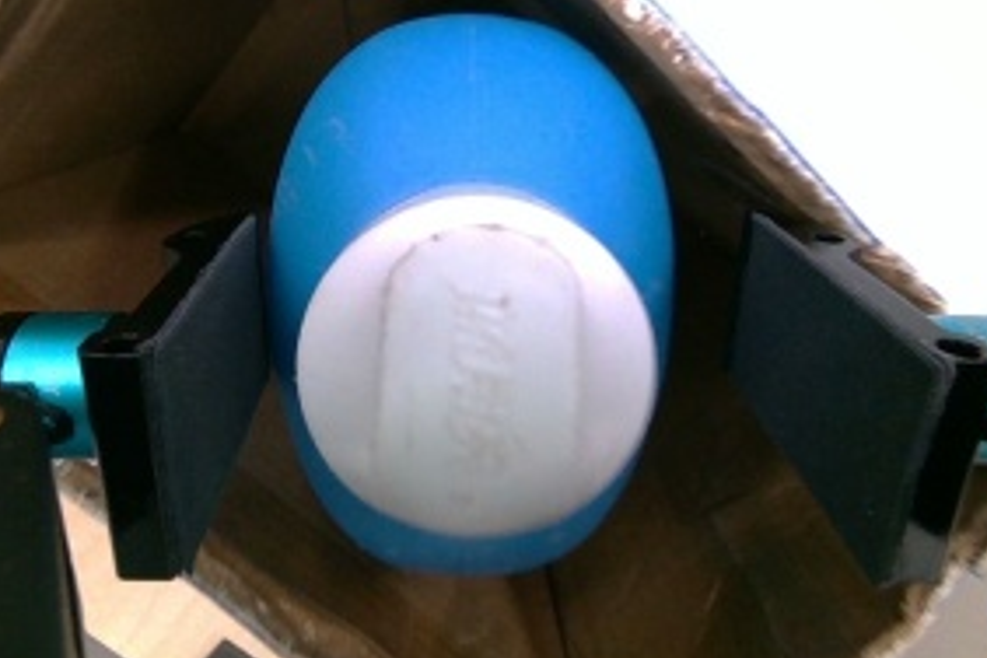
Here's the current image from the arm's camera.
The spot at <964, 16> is 0.0 cm above the table.
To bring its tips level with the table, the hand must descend 15.4 cm.
